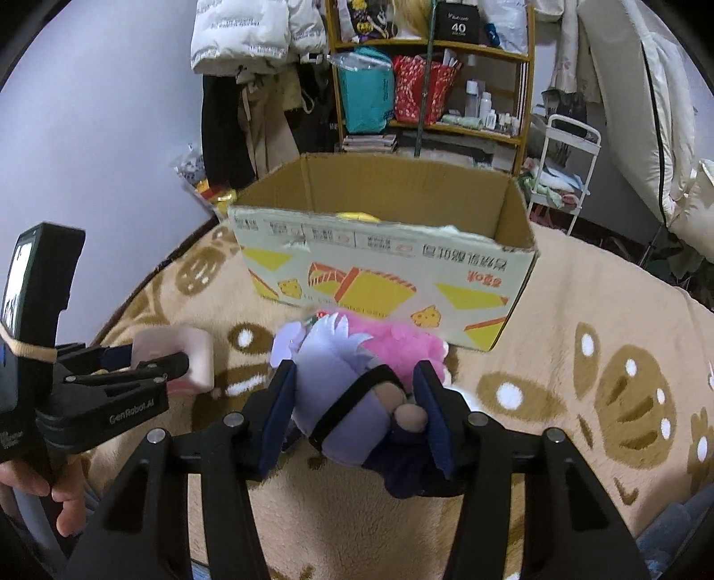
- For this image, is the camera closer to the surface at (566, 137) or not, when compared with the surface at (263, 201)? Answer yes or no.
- No.
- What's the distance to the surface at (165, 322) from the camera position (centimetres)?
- 29.4 centimeters.
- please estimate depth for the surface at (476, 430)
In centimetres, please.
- 6.8 centimeters.
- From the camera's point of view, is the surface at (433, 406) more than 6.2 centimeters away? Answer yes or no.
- Yes.
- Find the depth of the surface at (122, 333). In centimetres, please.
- 28.4 centimeters.
